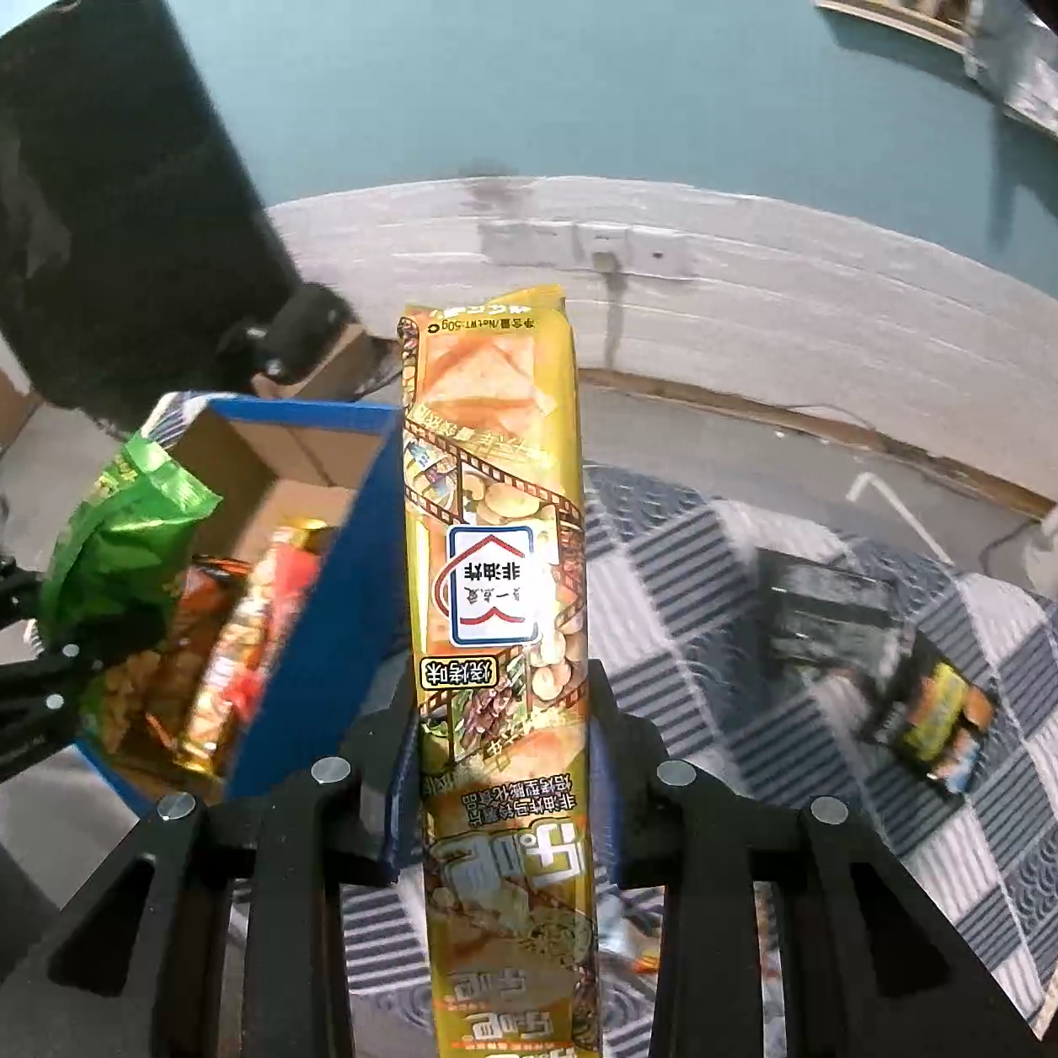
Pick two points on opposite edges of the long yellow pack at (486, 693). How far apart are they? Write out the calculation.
Actual span: about 3.4 cm
Edges: (418, 696), (586, 689)
Span in pixels = sqrt((586 - 418)^2 + (696 - 689)^2) = 168 px
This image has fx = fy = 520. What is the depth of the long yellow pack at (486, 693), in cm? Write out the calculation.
Depth = focal length * actual span / span in pixels = 520 * 3.4 / 168 = 10.5 cm
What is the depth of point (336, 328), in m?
1.038
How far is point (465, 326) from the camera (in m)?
0.113
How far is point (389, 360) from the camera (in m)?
1.123
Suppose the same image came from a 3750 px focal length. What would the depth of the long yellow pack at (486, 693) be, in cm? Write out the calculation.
Depth = focal length * actual span / span in pixels = 3750 * 3.4 / 168 = 75.9 cm
